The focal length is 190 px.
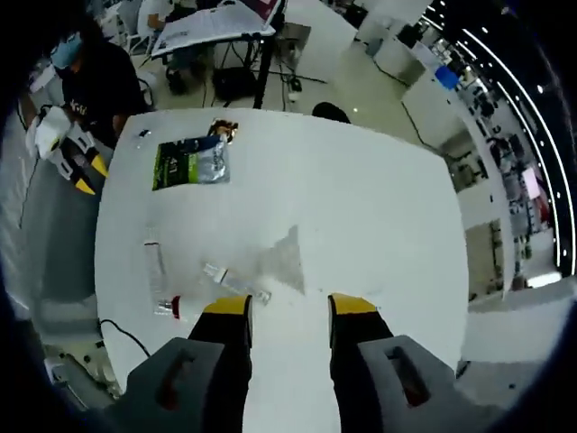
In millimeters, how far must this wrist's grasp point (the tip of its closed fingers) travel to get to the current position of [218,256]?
218

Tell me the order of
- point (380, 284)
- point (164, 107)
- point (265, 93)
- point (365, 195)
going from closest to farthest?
point (380, 284)
point (365, 195)
point (164, 107)
point (265, 93)

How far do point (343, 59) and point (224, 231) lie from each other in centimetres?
300.0

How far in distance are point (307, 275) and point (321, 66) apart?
1.956 meters

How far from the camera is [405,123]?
1904mm

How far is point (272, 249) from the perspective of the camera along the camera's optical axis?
0.330m

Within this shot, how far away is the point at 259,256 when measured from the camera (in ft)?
1.047

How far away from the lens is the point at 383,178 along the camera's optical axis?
45.9 centimetres

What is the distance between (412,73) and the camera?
2.100 metres

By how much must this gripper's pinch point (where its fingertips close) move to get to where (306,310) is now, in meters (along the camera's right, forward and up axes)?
(0.018, 0.186, -0.122)

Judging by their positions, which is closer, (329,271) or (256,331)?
(256,331)

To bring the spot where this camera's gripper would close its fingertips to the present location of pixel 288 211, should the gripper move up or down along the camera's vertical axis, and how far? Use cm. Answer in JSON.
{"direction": "up", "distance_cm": 5.8}

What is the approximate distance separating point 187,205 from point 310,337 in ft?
1.087

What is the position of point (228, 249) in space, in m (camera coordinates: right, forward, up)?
(-0.104, 0.308, -0.062)

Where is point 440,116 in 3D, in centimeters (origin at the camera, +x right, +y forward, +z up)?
(177.8, 151.3, 113.8)

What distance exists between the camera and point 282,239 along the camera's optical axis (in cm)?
34.0

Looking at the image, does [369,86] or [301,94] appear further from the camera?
[369,86]

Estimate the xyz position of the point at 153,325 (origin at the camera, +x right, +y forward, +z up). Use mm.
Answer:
(-240, 227, -198)

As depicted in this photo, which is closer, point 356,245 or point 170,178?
point 170,178

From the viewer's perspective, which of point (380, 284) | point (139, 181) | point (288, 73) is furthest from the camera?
point (288, 73)

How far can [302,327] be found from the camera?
0.303 meters

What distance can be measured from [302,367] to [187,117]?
0.585 m

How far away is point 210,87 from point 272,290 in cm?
168.8

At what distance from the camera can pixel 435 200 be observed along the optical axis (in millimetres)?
517

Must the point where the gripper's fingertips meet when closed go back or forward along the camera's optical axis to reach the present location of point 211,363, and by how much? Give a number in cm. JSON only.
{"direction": "back", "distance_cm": 8.2}

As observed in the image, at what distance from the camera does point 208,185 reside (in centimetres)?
32.9

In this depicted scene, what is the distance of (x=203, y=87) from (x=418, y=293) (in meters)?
1.896
